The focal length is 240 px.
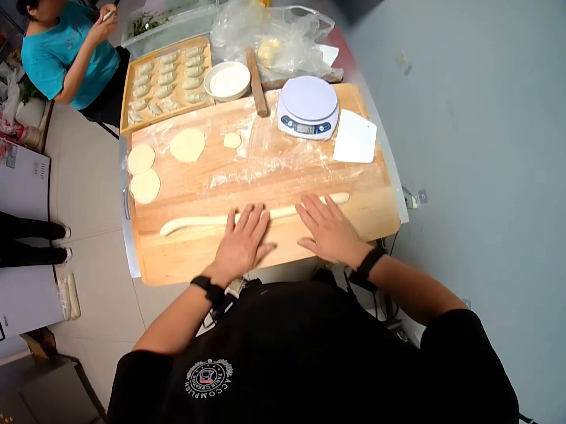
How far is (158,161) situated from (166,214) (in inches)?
5.77

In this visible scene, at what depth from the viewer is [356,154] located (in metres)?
0.572

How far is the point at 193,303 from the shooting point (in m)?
0.374

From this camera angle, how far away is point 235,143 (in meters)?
0.567

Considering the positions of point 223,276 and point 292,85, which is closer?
point 223,276

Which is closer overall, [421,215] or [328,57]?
[328,57]

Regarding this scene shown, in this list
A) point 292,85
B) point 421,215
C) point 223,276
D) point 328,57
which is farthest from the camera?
point 421,215

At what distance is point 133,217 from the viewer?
1.787 ft

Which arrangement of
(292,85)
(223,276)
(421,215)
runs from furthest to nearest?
(421,215) > (292,85) > (223,276)

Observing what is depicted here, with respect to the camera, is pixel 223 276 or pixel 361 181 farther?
pixel 361 181

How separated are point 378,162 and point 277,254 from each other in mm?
348

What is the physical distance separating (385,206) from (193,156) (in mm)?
507

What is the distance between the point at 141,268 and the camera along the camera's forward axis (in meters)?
0.527

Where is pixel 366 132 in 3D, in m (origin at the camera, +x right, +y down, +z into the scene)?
(0.221, -0.211, 0.578)

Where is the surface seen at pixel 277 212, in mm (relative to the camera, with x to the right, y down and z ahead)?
(-13, 1, 545)

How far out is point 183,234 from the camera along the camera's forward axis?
542mm

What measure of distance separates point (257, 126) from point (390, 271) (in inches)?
17.97

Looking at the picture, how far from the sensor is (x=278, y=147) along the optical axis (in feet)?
1.882

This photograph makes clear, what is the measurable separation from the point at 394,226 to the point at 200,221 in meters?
0.488

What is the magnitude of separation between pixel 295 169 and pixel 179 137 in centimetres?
31.8

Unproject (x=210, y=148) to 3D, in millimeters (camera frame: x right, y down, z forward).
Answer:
(-183, -159, 568)

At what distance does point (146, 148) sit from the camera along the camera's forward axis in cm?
56.2

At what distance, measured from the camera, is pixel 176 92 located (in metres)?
0.609
